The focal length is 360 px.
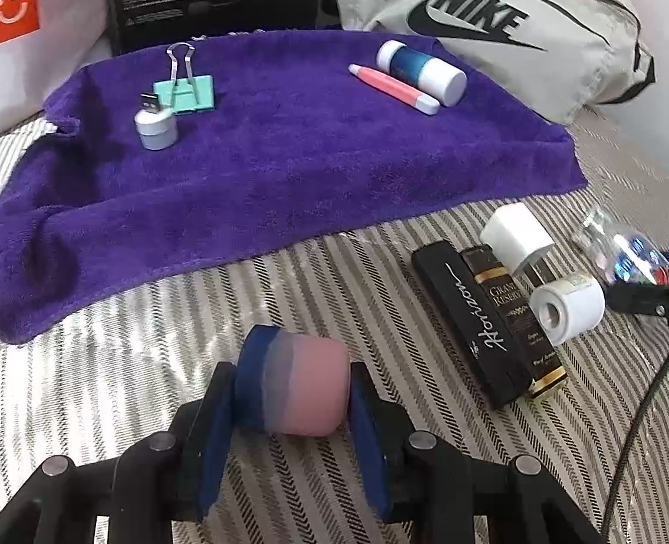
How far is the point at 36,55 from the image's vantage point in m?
0.176

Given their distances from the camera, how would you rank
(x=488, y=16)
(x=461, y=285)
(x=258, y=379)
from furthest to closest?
(x=488, y=16), (x=461, y=285), (x=258, y=379)

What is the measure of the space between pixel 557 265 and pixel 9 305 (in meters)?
0.274

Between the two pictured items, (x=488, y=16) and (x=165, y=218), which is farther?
(x=488, y=16)

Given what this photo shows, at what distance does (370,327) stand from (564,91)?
0.347 m

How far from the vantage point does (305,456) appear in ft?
0.363

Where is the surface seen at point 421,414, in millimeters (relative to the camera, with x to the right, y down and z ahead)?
(33, 52, 125)

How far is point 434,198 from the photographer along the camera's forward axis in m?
0.184

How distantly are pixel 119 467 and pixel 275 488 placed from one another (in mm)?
60

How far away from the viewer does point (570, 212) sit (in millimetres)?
220

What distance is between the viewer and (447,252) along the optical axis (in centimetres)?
16.3

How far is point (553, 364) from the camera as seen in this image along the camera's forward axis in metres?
0.133

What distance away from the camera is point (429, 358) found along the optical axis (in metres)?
0.140

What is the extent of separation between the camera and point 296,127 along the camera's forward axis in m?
0.219

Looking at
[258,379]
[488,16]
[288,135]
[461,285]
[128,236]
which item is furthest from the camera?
[488,16]

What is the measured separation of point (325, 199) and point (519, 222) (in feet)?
0.320

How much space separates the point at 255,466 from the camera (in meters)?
0.106

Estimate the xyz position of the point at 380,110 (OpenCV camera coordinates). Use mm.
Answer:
(37, -120, 251)

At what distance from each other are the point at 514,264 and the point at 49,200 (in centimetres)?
21.7

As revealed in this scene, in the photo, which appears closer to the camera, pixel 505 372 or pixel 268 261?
pixel 505 372

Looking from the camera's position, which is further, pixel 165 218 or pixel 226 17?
pixel 226 17

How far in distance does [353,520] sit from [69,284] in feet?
0.470

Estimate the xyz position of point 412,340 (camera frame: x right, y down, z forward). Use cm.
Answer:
(3.2, 2.8, 14.4)
